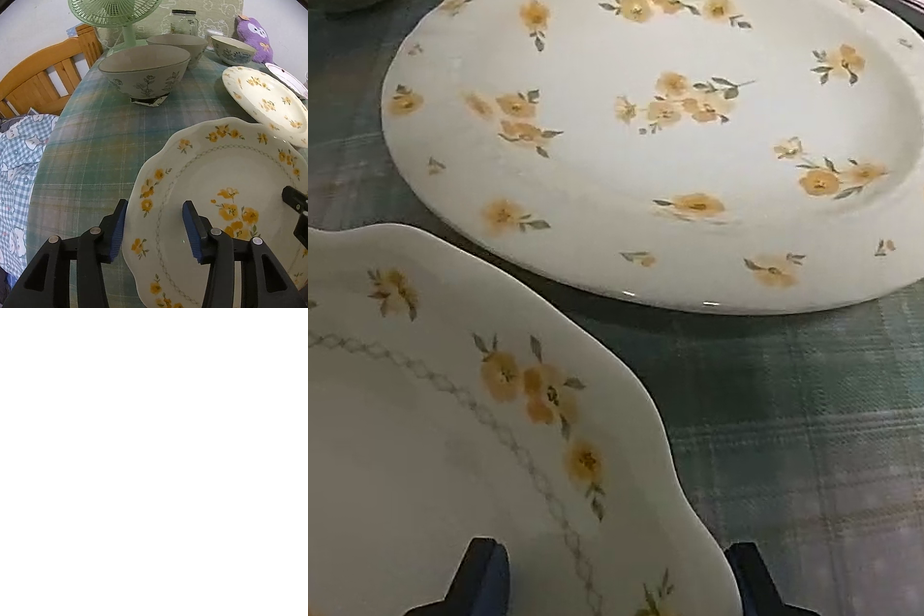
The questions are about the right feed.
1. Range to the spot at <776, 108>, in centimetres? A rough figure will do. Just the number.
21
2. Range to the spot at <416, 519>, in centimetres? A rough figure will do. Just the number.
13
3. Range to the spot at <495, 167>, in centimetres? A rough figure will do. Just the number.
16
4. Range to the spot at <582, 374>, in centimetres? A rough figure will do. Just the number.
12
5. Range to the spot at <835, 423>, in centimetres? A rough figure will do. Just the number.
15
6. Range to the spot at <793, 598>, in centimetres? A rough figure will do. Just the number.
13
